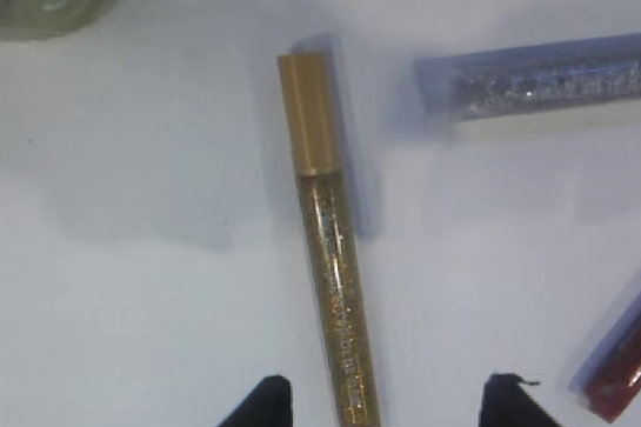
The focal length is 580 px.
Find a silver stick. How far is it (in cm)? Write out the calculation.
Location: (588, 80)
Edge pixels: (582, 40), (589, 105)
Span in the image = sqrt((589 - 582)^2 + (105 - 40)^2) = 65 px
Physical span: about 1.9 cm
Distance = focal length * physical span / span in the image = 580 * 1.9 / 65 = 17.0 cm
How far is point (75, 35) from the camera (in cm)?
15.4
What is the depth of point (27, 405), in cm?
18.9
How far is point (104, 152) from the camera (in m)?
0.165
